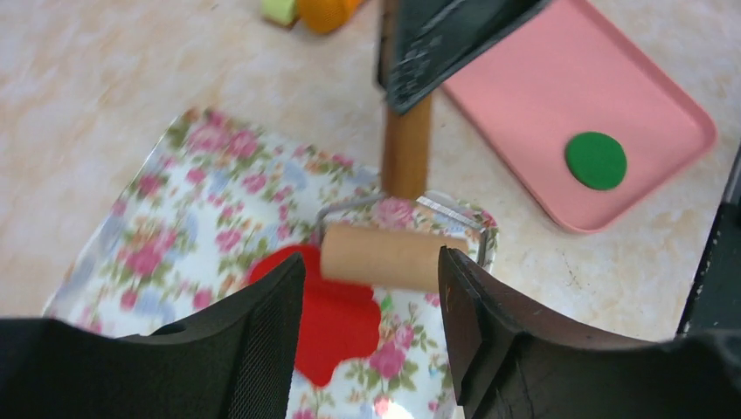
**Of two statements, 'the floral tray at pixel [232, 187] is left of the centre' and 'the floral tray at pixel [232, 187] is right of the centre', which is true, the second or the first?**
the first

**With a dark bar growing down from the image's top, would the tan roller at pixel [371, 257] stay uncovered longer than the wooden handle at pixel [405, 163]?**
yes

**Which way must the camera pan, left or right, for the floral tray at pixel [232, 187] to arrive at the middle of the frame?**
left

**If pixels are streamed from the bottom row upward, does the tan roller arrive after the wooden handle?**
no

